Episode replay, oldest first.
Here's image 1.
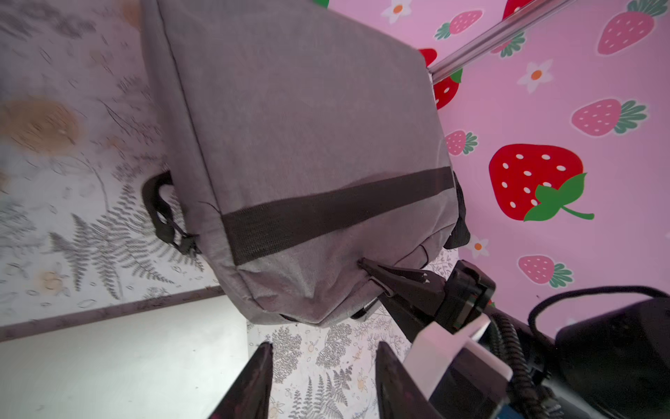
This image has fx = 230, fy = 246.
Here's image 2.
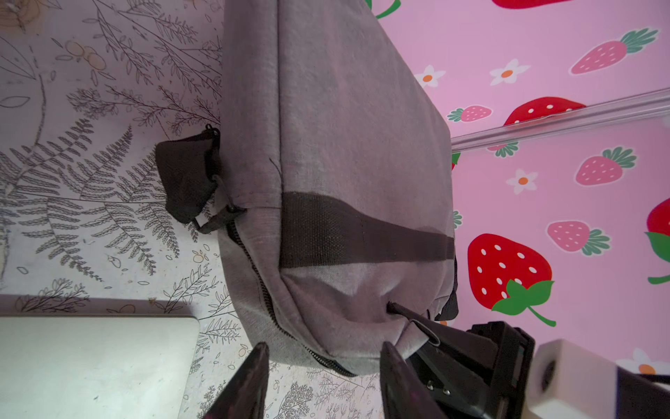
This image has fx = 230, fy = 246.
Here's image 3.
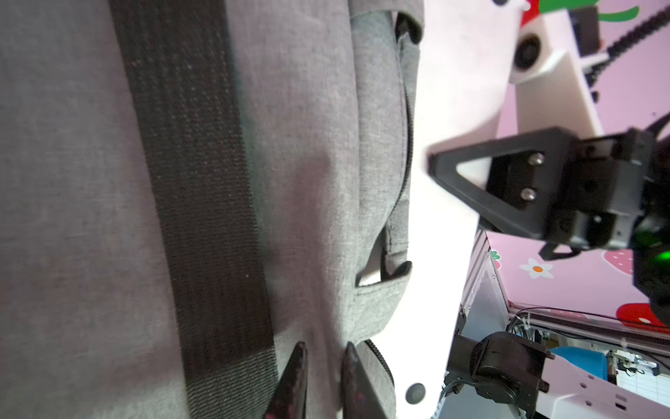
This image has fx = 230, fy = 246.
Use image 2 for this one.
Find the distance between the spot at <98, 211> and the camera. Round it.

0.15 metres

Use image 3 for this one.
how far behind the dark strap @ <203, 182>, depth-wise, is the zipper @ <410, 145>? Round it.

0.04 metres

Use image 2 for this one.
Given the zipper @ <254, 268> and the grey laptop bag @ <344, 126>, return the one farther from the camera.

The grey laptop bag

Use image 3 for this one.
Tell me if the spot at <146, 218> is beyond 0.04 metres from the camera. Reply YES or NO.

YES

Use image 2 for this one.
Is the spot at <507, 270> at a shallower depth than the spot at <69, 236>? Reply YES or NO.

NO

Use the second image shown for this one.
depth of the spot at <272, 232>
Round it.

0.12 metres

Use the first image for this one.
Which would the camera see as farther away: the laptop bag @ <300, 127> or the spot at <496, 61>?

The spot at <496, 61>

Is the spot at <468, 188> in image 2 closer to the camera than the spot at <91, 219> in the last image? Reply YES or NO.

NO

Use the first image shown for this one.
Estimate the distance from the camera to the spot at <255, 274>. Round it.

0.18 metres

